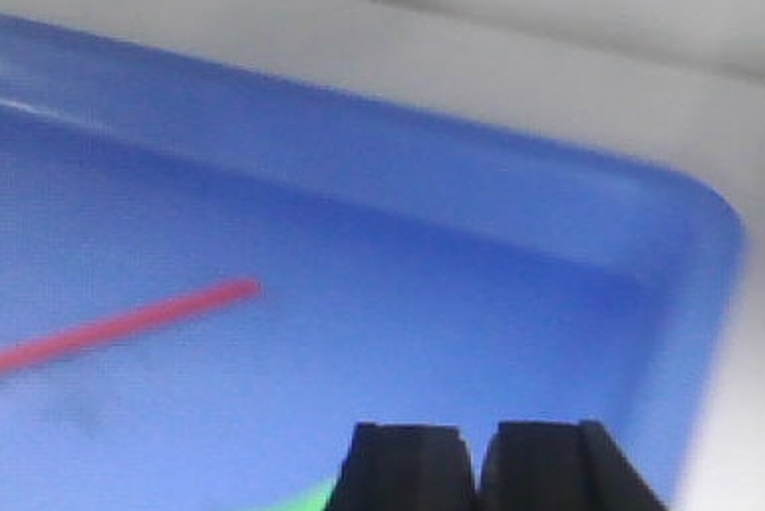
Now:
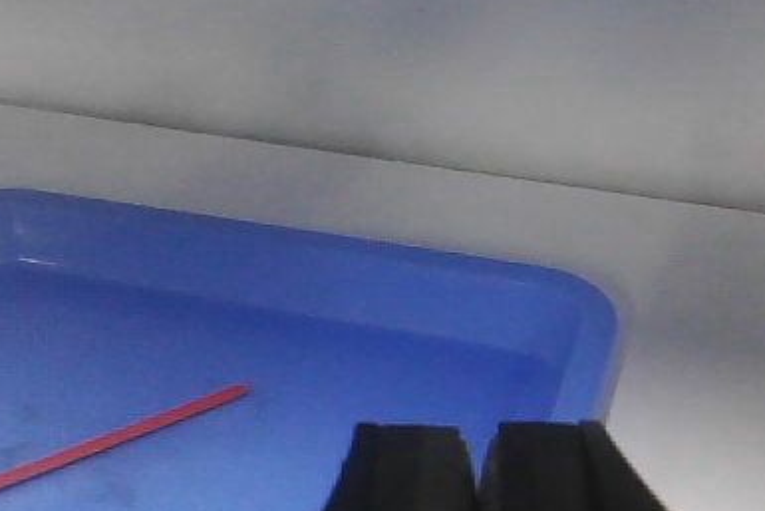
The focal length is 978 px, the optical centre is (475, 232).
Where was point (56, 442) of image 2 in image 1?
[8, 337]
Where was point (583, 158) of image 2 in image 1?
[689, 29]
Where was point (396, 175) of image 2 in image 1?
[456, 36]
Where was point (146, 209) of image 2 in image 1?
[145, 50]
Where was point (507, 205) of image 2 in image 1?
[592, 82]
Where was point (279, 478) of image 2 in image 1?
[287, 410]
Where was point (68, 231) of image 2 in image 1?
[50, 71]
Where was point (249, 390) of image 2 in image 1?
[258, 290]
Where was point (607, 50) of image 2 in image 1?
out of view
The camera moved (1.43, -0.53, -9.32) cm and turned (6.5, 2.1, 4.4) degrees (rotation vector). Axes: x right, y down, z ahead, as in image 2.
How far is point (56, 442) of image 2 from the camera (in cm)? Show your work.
Match in image 1: (8, 337)
Lens distortion: small
Without the rotation = (8, 337) rotated by (-6.5, -2.1, -4.4) degrees = (-33, 493)
Shift in x = -33 − 56 = -89 px
Pixels from centre = -33 − 475 = -508 px
Depth = (focal length × move right − pixels from centre × move ahead) ÷ shift = (978 × 1.43 − (-508) × (-9.32)) ÷ (-89) = (1398.54 − 4734.56) ÷ (-89) = -3336.02 ÷ (-89) = 37.5 cm
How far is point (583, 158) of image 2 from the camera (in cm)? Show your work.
Match in image 1: (689, 29)
Lens distortion: small
Without the rotation = (689, 29) rotated by (-6.5, -2.1, -4.4) degrees = (637, 129)
Shift in x = 637 − 583 = 54 px
Pixels from centre = 637 − 475 = 162 px
Depth = (focal length × move right − pixels from centre × move ahead) ÷ shift = (978 × 1.43 − 162 × (-9.32)) ÷ 54 = (1398.54 − (-1509.84)) ÷ 54 = 2908.38 ÷ 54 = 53.9 cm
